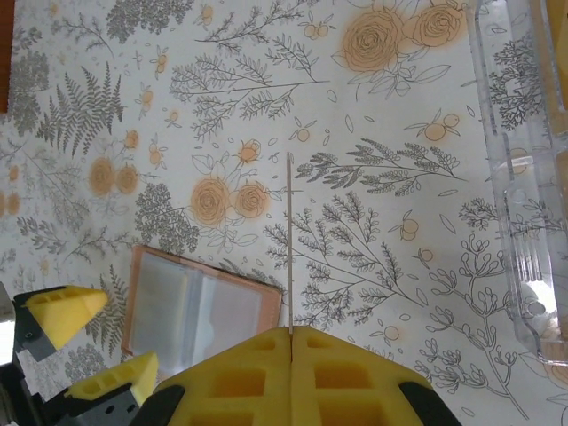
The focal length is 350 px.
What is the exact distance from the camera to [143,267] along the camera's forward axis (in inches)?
12.83

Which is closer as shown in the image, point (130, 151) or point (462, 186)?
point (462, 186)

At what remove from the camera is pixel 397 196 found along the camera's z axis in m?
0.223

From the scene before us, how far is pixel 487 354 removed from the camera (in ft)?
0.646

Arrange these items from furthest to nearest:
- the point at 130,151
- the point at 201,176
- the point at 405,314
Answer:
1. the point at 130,151
2. the point at 201,176
3. the point at 405,314

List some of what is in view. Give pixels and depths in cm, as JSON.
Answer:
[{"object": "counter", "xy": [373, 106], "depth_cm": 23.1}, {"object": "card holder", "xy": [200, 311], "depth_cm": 29.3}]

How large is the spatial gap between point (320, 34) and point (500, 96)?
0.128 meters

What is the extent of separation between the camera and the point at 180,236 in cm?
30.6

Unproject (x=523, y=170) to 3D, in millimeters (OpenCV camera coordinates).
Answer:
(132, -23, 191)

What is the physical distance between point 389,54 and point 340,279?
154 millimetres

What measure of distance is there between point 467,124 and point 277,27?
15.9 centimetres

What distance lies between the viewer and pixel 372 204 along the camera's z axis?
0.230 m

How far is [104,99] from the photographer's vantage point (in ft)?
1.181

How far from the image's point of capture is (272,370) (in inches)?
2.68

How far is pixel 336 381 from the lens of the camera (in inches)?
2.83

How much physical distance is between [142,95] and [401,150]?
0.827 ft

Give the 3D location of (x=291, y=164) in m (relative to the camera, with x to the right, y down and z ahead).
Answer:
(0.004, -0.036, 0.258)

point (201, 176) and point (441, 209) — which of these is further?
point (201, 176)
